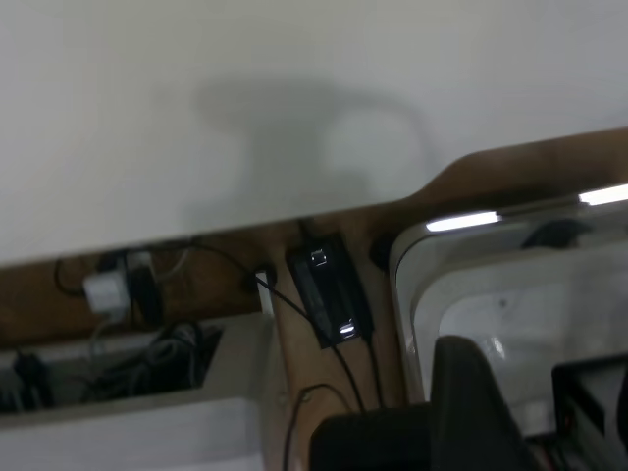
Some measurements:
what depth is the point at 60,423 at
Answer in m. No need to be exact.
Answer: 0.91 m
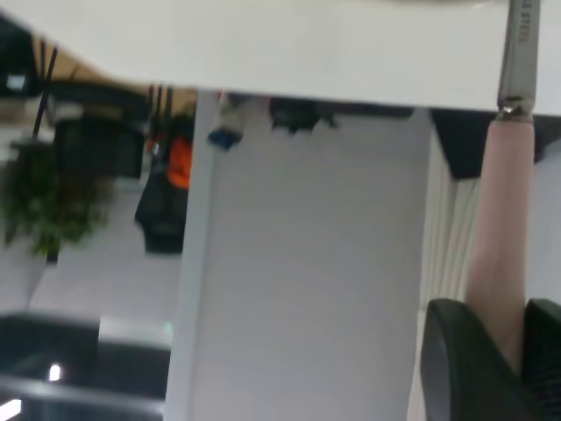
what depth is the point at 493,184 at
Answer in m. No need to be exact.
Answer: 0.12 m
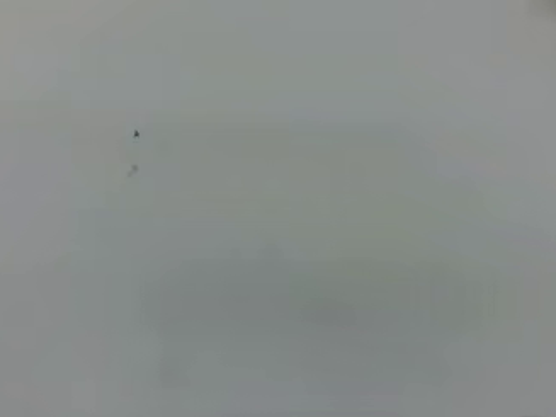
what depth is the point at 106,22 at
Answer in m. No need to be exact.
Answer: 0.59 m
